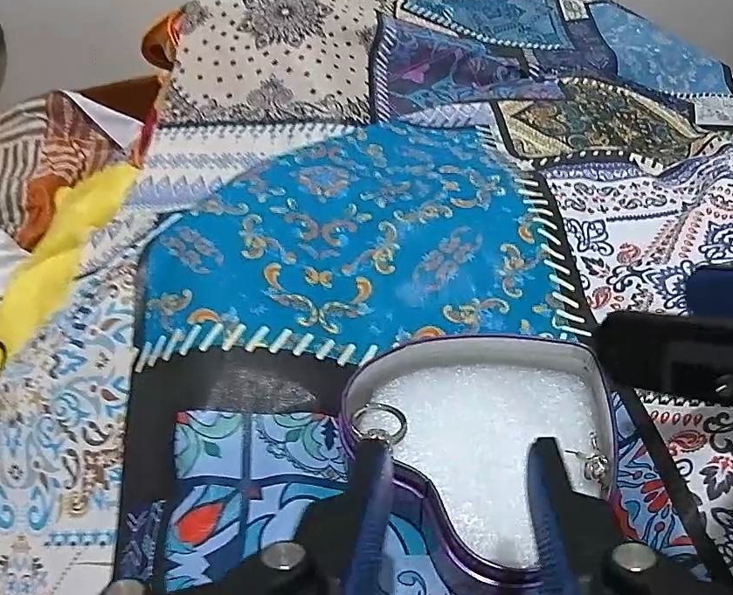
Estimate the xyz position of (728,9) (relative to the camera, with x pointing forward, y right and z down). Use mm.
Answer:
(1278, 1129, -983)

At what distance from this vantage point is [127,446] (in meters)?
0.21

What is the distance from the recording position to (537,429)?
182 mm

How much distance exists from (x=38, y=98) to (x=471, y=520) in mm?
995

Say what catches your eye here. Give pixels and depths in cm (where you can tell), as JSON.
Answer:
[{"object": "purple heart-shaped box", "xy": [472, 446], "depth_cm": 18.1}, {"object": "patchwork cloth", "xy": [363, 246], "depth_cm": 28.2}, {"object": "ring", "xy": [384, 425]}, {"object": "earring", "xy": [596, 465], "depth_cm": 16.3}]

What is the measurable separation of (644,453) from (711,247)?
13.5 centimetres

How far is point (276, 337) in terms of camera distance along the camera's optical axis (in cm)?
23.0

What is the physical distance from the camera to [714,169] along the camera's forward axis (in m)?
0.29

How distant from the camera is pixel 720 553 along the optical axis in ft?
0.42

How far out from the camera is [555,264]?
27.1 cm

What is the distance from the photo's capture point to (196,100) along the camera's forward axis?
1.692 ft

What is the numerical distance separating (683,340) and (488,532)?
9.3 cm

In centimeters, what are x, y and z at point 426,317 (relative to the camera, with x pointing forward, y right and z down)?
(25.5, 2.9, 0.9)

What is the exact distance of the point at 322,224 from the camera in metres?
0.29

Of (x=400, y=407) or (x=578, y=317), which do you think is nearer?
(x=400, y=407)

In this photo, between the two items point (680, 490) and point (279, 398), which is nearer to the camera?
point (680, 490)

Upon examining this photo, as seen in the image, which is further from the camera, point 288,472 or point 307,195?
point 307,195

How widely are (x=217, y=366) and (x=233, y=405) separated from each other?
0.02m
